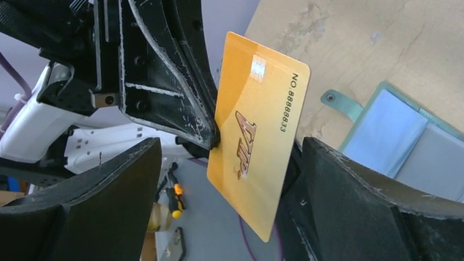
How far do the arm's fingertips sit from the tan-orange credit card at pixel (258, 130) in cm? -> 1.7 cm
